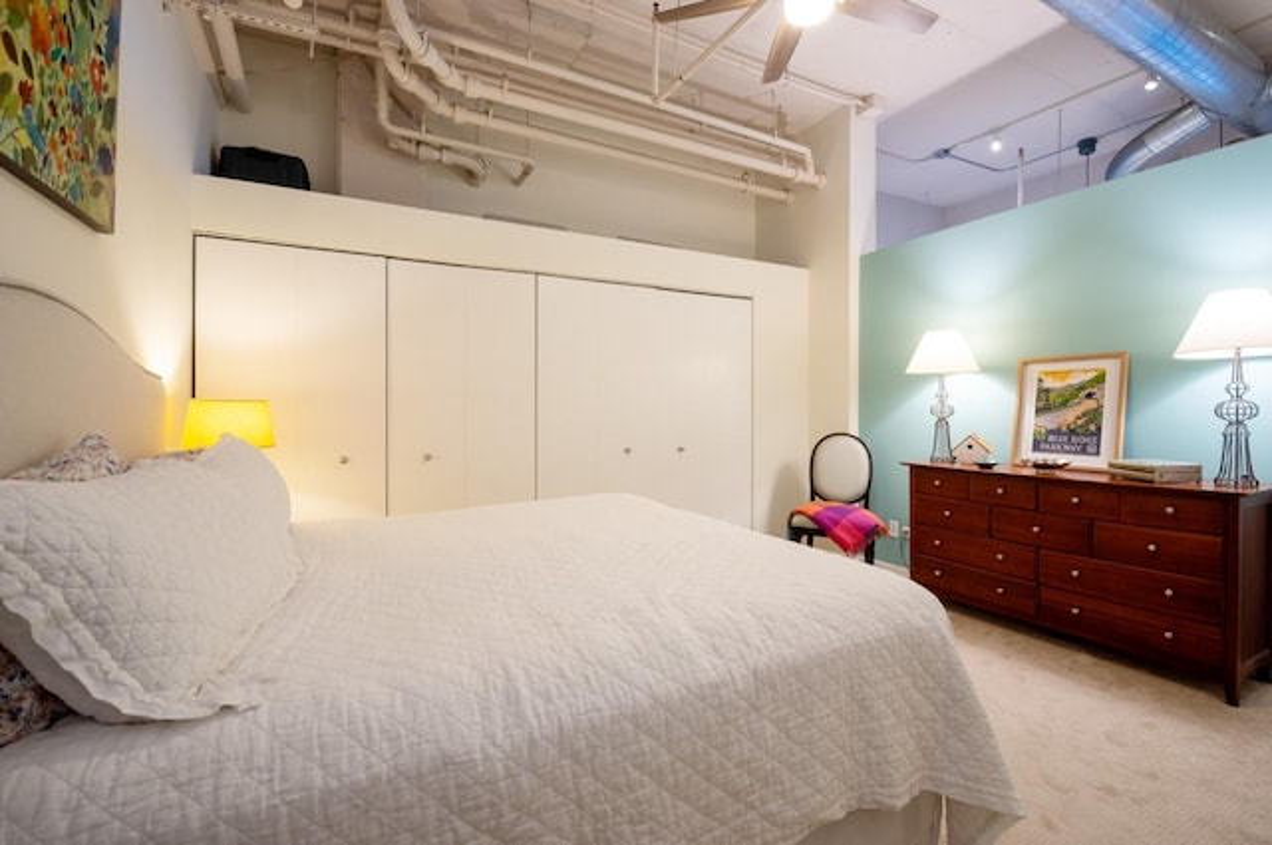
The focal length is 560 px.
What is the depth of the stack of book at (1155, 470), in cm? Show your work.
Opposite edges: (1108, 468), (1202, 473)
Physical size ≈ 39.3 cm
Size in pixels = √((1202 - 1108)² + (473 - 468)²) = 94 px
Distance from the camera = focal length · physical size / size in pixels = 560 · 39.3 / 94 = 234.1 cm
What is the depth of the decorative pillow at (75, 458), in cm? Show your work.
Opposite edges: (5, 478), (120, 455)
Physical size ≈ 23.2 cm
Size in pixels = √((120 - 5)² + (478 - 455)²) = 117 px
Distance from the camera = focal length · physical size / size in pixels = 560 · 23.2 / 117 = 111.0 cm
